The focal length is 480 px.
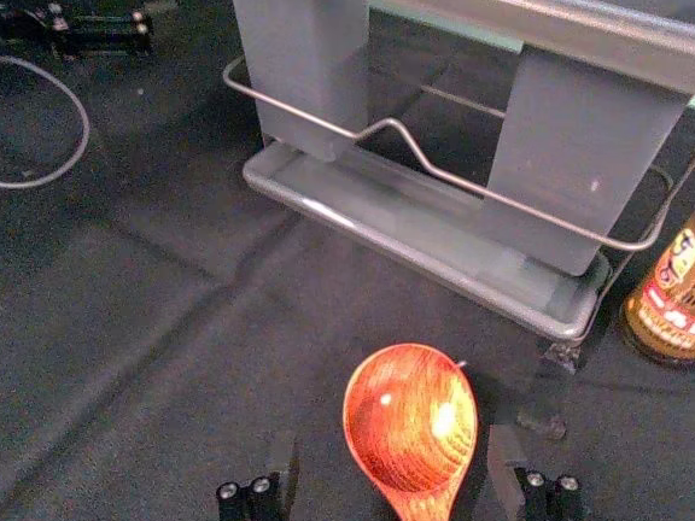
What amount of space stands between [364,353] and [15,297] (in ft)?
0.70

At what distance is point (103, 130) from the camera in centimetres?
37.3

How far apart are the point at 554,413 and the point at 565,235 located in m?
0.09

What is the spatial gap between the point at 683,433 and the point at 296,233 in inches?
9.40

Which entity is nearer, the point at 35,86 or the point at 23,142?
the point at 23,142

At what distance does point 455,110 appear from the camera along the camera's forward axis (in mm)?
390

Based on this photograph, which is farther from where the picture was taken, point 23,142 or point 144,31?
point 23,142

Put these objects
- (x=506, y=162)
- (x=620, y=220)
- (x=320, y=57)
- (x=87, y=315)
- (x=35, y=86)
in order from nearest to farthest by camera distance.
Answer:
1. (x=506, y=162)
2. (x=320, y=57)
3. (x=87, y=315)
4. (x=620, y=220)
5. (x=35, y=86)

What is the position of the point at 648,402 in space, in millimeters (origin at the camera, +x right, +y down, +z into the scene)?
(154, 73, 235)

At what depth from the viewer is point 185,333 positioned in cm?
27.1

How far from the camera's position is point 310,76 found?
0.804 ft

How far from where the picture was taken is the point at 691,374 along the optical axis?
24.2 cm

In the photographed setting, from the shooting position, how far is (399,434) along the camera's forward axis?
21.4 cm

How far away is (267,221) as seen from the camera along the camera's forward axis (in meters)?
0.32

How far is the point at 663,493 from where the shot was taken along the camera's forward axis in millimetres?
211

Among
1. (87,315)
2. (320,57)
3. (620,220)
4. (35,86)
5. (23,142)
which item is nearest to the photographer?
(320,57)

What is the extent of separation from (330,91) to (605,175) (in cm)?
14.0

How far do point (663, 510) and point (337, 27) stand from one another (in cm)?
27.0

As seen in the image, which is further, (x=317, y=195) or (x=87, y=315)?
(x=317, y=195)

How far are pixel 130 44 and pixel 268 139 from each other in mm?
100

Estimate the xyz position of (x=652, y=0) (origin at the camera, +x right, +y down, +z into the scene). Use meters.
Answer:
(0.114, -0.097, 0.174)

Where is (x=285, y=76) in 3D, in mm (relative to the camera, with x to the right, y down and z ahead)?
(-33, -98, 256)

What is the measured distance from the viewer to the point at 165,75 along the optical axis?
0.42 m
